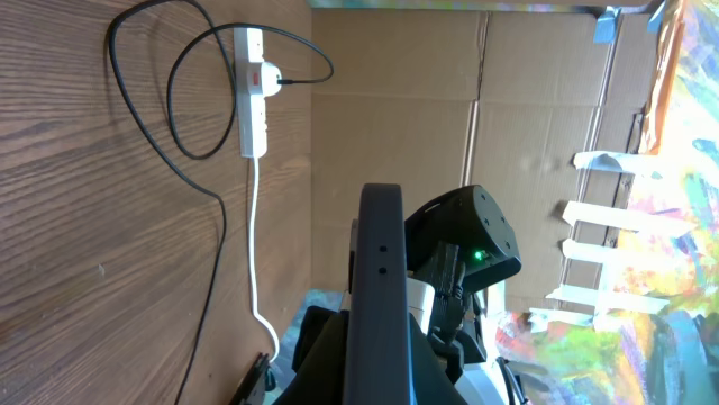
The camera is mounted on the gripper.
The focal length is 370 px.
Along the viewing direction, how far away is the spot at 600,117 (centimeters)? Around 90.6 cm.
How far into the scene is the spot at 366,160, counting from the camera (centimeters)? Around 102.3 cm.
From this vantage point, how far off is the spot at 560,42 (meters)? Around 0.875 m.
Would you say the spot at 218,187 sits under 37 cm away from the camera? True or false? False.
